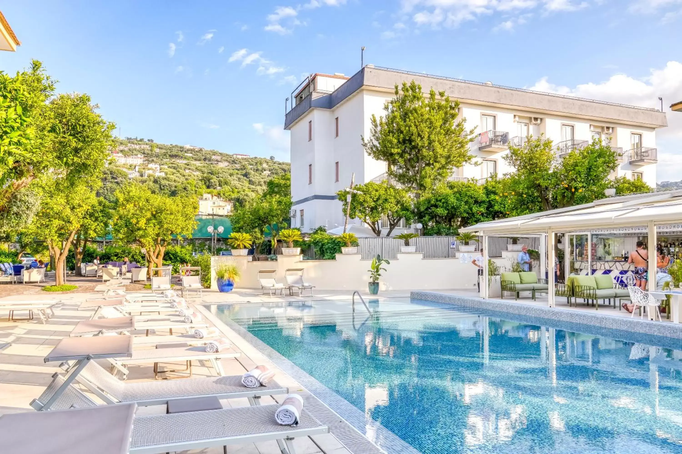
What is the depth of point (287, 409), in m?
3.219
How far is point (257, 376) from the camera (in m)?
4.301
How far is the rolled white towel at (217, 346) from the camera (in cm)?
576.2
